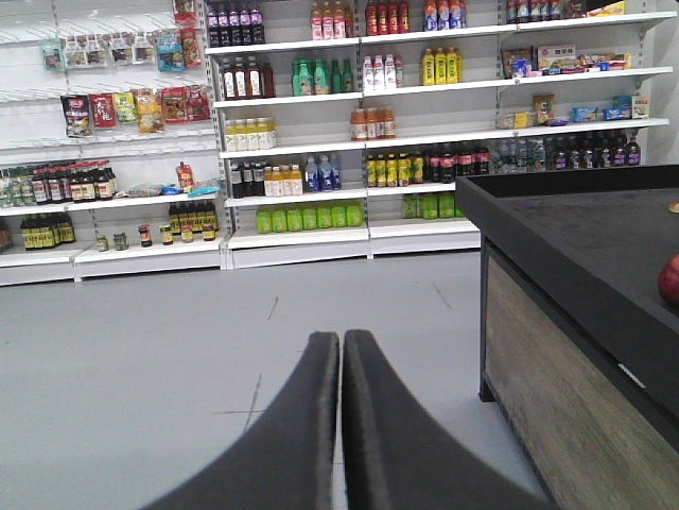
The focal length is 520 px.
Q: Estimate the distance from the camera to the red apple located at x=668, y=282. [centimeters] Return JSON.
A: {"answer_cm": 79}
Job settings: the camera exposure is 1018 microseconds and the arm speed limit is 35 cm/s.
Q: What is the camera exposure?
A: The camera exposure is 1018 microseconds.
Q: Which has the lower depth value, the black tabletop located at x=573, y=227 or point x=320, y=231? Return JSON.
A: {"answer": "black tabletop located at x=573, y=227"}
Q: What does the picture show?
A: A store-like room with white wall shelves of bottles and packaged goods, a pale floor, a black-topped counter on the right, and dark gripper fingers in the foreground.
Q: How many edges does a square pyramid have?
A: A square pyramid has eight edges.
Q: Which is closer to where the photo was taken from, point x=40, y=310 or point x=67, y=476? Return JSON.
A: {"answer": "point x=67, y=476"}
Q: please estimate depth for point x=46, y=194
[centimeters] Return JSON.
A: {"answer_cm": 322}
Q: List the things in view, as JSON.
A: ["white shelves", "bottles", "hanging snack packets", "boxes", "jars", "green packs", "black-topped counter", "round red object", "gray floor", "dark gripper fingers"]
